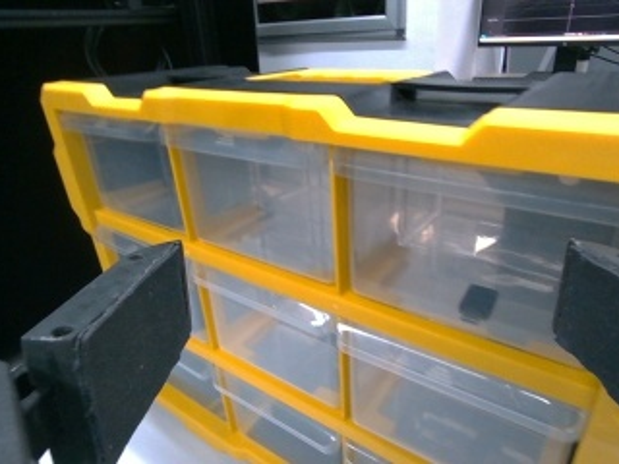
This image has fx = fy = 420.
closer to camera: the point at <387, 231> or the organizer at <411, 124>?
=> The closer one is the organizer at <411, 124>.
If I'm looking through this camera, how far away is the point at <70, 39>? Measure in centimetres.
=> Depth: 121.8 centimetres.
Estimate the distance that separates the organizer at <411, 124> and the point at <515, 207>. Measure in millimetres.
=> It comes to 50 millimetres.
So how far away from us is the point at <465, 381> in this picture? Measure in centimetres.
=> Roughly 18.4 centimetres.
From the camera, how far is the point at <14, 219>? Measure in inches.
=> The depth is 48.6 inches.
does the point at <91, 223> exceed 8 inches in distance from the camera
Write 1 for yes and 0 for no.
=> 1
